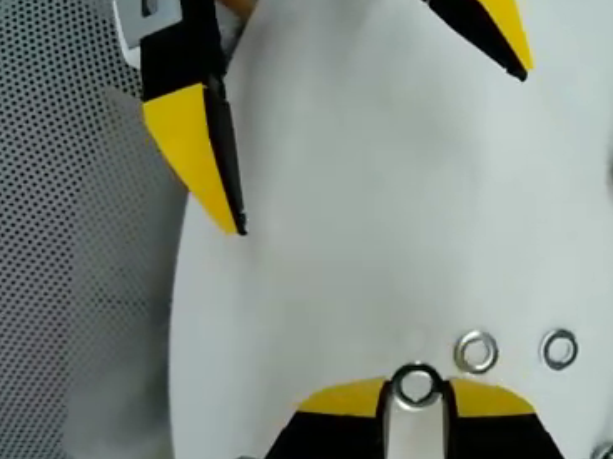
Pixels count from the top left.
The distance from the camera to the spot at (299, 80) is 17 cm.
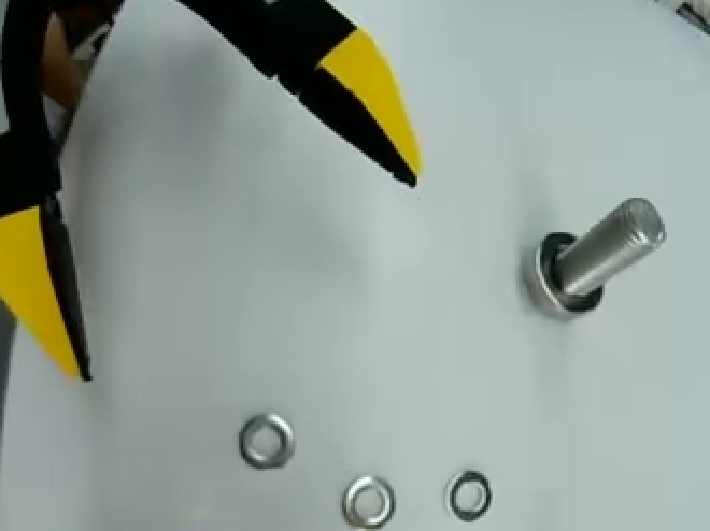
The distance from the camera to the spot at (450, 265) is 18 cm.
